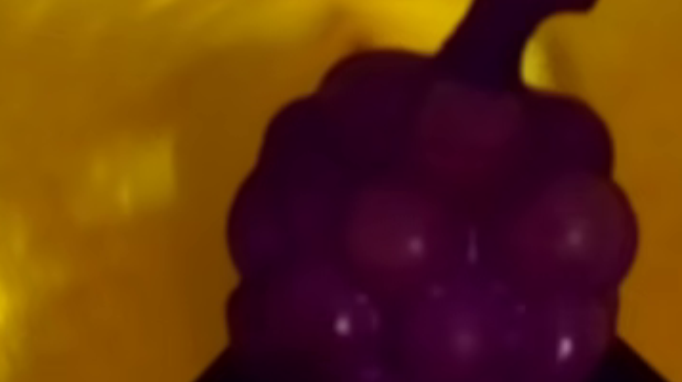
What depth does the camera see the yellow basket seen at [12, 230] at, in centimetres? about 16.9 centimetres
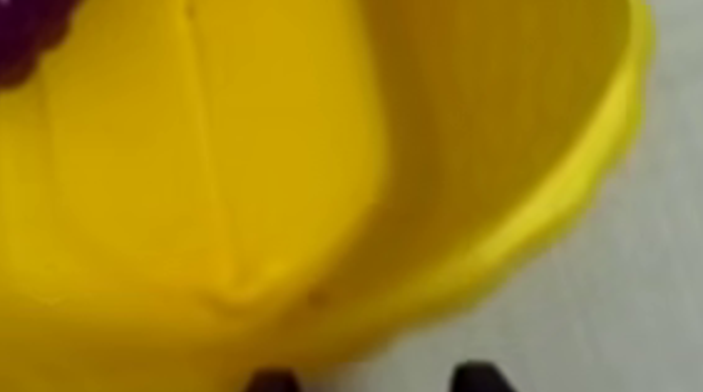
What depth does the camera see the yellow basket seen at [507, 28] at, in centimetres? about 22.3 centimetres
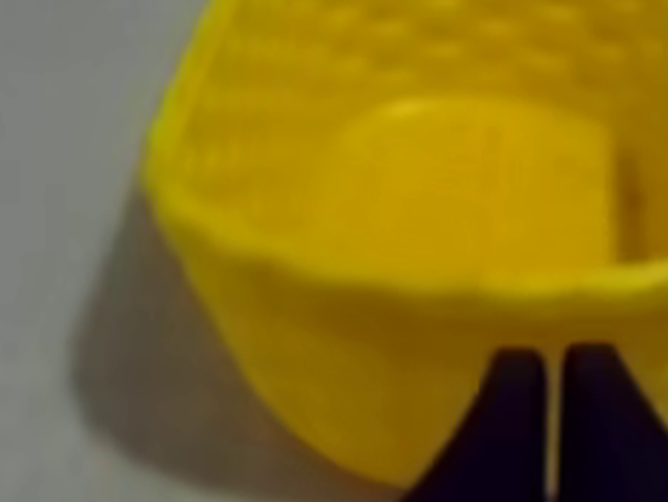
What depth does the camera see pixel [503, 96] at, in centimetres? about 48.8 centimetres
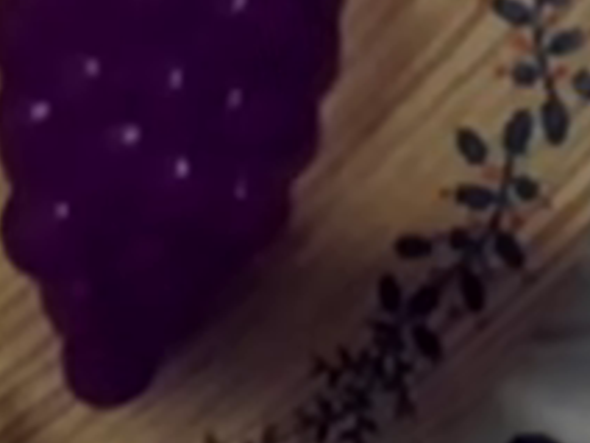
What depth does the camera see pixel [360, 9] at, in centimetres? about 22.7 centimetres
